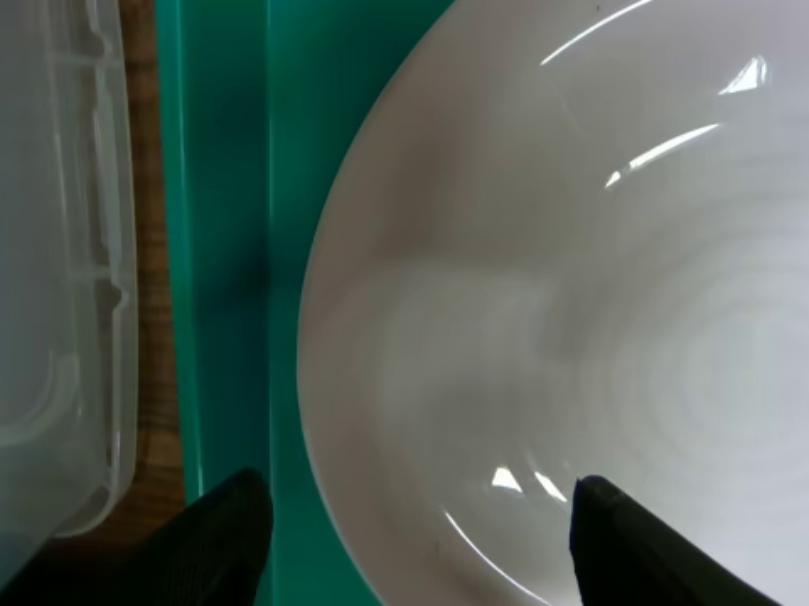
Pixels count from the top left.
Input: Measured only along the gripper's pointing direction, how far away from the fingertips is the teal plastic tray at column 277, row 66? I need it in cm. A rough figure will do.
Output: Roughly 5 cm.
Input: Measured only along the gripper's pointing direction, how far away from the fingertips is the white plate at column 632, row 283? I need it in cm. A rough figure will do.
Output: Roughly 3 cm.
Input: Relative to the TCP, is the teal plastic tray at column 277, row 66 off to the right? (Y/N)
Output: N.
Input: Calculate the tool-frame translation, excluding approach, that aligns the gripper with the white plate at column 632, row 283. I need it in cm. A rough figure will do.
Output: 4 cm to the right; 3 cm up.
